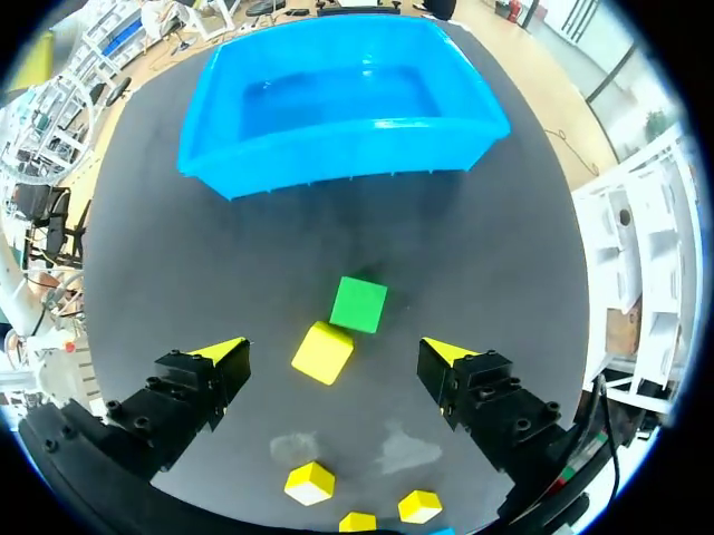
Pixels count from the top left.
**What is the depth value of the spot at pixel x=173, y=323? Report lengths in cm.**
~17.2 centimetres

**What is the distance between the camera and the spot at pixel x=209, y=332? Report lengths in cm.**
~17.0 centimetres

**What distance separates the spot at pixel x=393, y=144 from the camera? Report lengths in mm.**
~136 millimetres

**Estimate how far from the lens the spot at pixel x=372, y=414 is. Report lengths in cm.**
~15.3 centimetres

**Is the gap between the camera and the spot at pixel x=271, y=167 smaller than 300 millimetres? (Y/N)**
Y

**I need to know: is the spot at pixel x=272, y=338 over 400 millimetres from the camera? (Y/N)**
N

